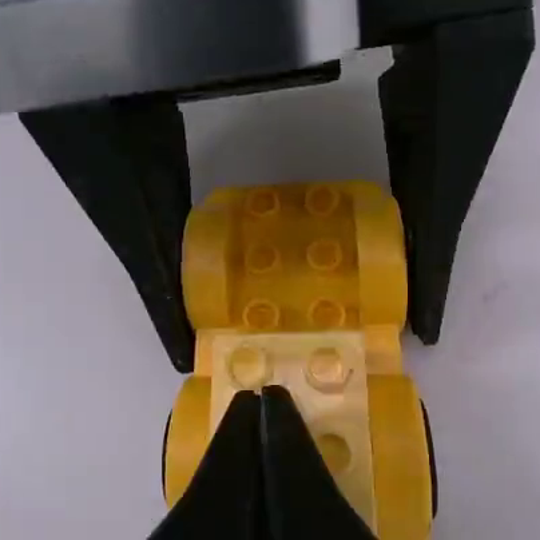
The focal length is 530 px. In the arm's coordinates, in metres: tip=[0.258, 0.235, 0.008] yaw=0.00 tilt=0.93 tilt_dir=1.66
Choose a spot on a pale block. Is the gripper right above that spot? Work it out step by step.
Pale block: pixel (292, 366)
Spot straight below the gripper: (287, 440)
Error right in the image ≈ 0.005 m
Error up in the image ≈ 0.011 m
Image right, in the arm's axes = (cos(yaw), sin(yaw)) = (cos(0.00), sin(0.00)) = (1.000, 0.000)
Image up, in the arm's axes = (-sin(yaw), cos(yaw)) = (0.000, 1.000)
Move = error right * image right + error up * image up = 0.005 * (1.000, 0.000) + 0.011 * (0.000, 1.000) = (0.005, 0.011) m
New position = tip + move = (0.258, 0.235) + (0.005, 0.011) = (0.263, 0.246) m
Distance to move = sqrt(0.005^2 + 0.011^2) = 0.012 m
Lined up (within 0.02 m)? 0.012 < 0.02, so yes
